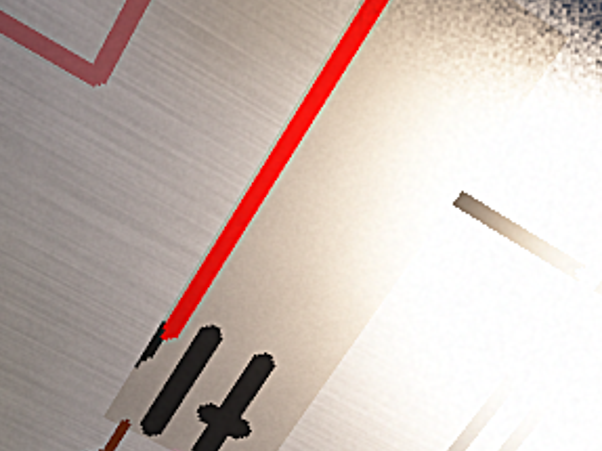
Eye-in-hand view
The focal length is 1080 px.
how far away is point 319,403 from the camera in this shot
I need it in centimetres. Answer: 23.7
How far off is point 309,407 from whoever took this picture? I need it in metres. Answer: 0.238
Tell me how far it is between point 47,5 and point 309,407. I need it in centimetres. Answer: 9.9
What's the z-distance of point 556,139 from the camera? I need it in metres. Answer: 0.217
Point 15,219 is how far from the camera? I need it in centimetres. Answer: 22.1
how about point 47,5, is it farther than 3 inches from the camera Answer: yes
